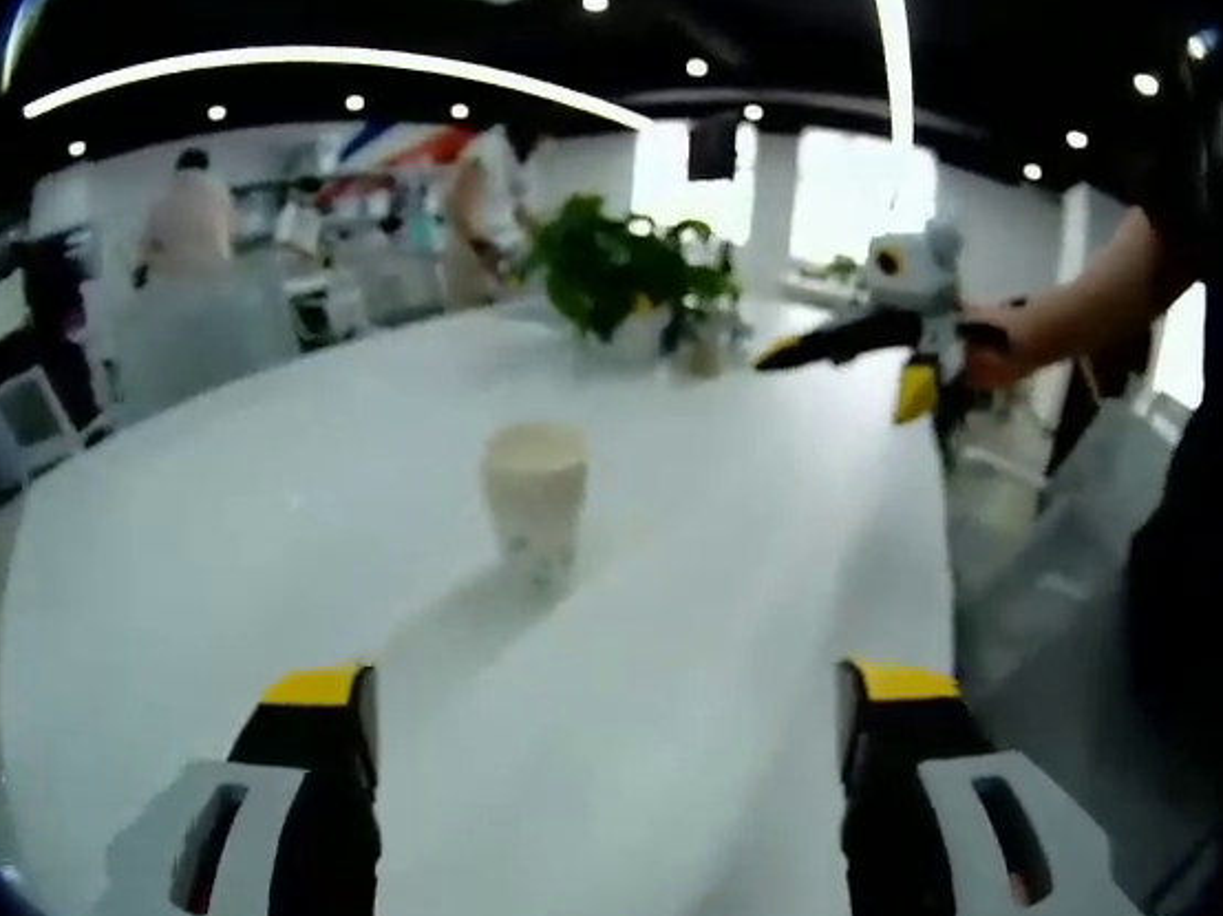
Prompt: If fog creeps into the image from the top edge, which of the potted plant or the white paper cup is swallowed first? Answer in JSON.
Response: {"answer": "the potted plant"}

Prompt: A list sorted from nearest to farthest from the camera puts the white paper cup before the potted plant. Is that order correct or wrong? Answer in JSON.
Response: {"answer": "correct"}

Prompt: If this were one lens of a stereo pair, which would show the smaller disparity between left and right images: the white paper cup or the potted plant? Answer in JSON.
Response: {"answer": "the potted plant"}

